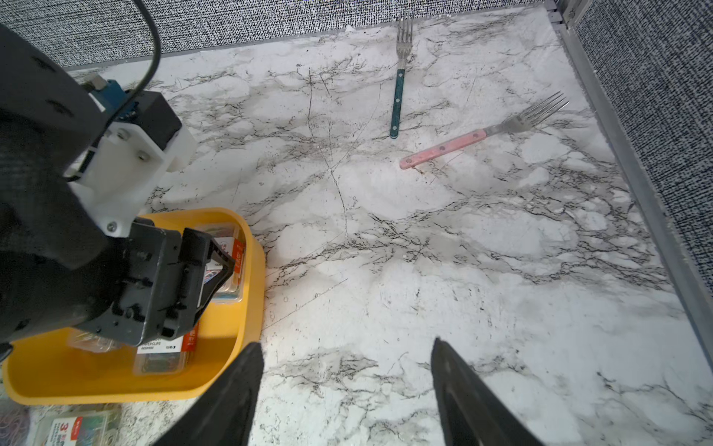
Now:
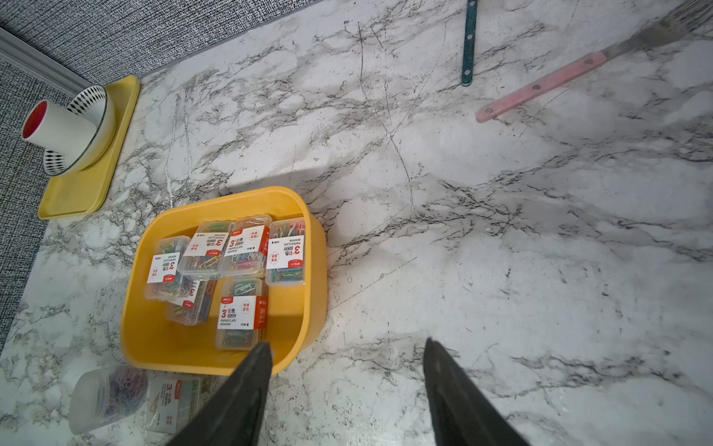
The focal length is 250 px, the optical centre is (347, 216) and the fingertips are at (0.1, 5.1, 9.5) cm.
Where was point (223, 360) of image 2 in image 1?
[143, 386]
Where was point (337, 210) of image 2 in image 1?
[278, 234]
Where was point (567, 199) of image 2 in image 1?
[460, 235]
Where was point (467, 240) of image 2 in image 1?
[388, 265]
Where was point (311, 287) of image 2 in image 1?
[247, 305]
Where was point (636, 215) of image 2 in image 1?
[501, 249]
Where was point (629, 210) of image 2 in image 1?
[498, 246]
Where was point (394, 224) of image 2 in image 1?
[329, 249]
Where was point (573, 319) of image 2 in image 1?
[461, 329]
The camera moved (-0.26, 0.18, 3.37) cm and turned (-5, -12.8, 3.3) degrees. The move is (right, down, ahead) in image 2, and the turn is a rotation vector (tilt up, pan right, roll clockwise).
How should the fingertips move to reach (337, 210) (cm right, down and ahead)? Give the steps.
Match in image 1: (278, 234)
Lens distortion: small
Corrected for the turn = (278, 234) rotated by (5, 12.8, -3.3) degrees = (336, 214)
Shift in y = 214 - 210 = 4 px, too small to triangulate
Depth by eye ≈ 30.6 cm
Right of the camera = (x - centre x) * depth / focal length = (337 - 347) * 30.6 / 250 = -1.2 cm
Down from the camera = (y - centre y) * depth / focal length = (210 - 216) * 30.6 / 250 = -0.7 cm
From the fingertips = (right, down, depth) - fingertips = (-1.2, -0.7, 30.6) - (0.1, 5.1, 9.5) = (-1.3, -5.8, 21.1) cm
If I closed now, would that point be between the fingertips? no
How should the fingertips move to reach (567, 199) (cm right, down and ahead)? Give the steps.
Match in image 1: (460, 235)
Lens distortion: small
Corrected for the turn = (460, 235) rotated by (5, 12.8, -3.3) degrees = (536, 205)
Shift in x = 536 - 567 = -31 px
Pixels from centre = 536 - 347 = 189 px
Depth = (focal length * move right - pixels from centre * move ahead) / shift = (250 * (-0.26) - 189 * 3.37) / (-31) = (-65 - 636.93) / (-31) = -701.93 / (-31) = 22.6 cm
Right of the camera ≈ 20.1 cm
Down from the camera ≈ -1.4 cm
From the fingertips = (right, down, depth) - fingertips = (20.1, -1.4, 22.6) - (0.1, 5.1, 9.5) = (20.0, -6.5, 13.1) cm
If I closed now, would that point be between the fingertips? no
